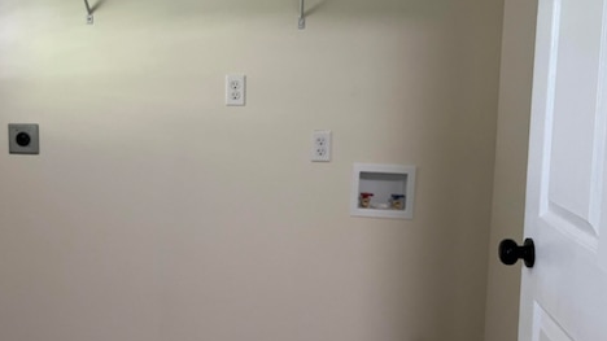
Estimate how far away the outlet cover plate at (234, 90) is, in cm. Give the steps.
Edge pixels: (235, 74), (235, 106)
Actual size ≈ 12.4 cm
Apparent size = 106 − 74 = 32 px
Focal length ≈ 470 px
Depth = focal length × actual size ÷ apparent size = 470 × 12.4 ÷ 32 = 182.1 cm
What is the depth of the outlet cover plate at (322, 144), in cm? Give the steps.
Edge pixels: (322, 130), (321, 162)
Actual size ≈ 12.1 cm
Apparent size = √((322 − 321)² + (162 − 130)²) = 32 px
Depth = focal length × actual size ÷ apparent size = 470 × 12.1 ÷ 32 = 177.7 cm
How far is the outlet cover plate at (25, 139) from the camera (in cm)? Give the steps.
Edge pixels: (8, 139), (39, 139)
Actual size ≈ 12.3 cm
Apparent size = 39 − 8 = 31 px
Depth = focal length × actual size ÷ apparent size = 470 × 12.3 ÷ 31 = 186.5 cm
